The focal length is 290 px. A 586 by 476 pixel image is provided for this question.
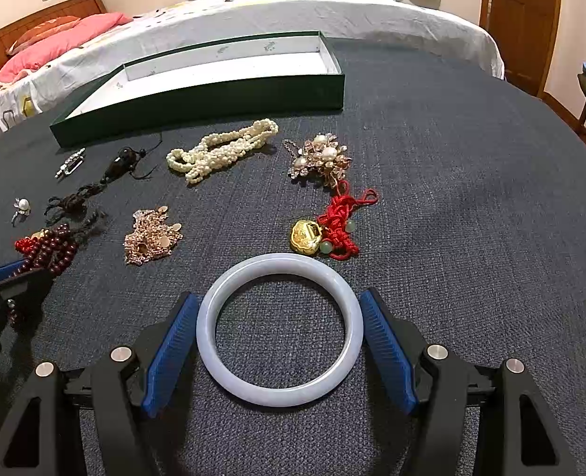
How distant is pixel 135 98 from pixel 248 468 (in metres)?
0.28

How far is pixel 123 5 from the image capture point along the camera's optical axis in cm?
136.1

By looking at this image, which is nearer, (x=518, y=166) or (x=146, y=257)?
(x=146, y=257)

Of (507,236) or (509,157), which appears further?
(509,157)

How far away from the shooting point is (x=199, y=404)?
98mm

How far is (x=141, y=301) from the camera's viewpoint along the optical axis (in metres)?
0.13

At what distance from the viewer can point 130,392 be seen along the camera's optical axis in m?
0.06

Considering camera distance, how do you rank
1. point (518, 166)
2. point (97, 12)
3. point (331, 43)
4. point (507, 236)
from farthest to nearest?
point (97, 12) → point (331, 43) → point (518, 166) → point (507, 236)

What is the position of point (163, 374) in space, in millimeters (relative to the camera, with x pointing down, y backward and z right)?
(41, -72, -37)

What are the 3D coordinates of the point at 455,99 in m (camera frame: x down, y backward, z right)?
(-0.154, -0.263, 0.187)

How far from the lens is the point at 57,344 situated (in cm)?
11.1

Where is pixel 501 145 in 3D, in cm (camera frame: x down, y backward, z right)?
(-8.1, -20.2, 19.1)

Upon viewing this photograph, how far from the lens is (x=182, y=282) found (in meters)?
0.14

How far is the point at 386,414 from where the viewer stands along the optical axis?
0.09 meters

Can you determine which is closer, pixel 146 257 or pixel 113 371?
pixel 113 371

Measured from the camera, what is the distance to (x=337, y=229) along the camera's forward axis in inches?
5.53

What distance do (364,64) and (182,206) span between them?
1.065ft

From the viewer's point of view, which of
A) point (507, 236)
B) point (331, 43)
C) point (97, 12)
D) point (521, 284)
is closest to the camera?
point (521, 284)

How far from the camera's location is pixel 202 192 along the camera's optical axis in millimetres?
179

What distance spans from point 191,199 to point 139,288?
0.220 feet

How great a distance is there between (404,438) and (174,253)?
14.3cm

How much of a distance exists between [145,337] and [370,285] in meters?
0.10

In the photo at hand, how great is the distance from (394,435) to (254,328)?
75 mm
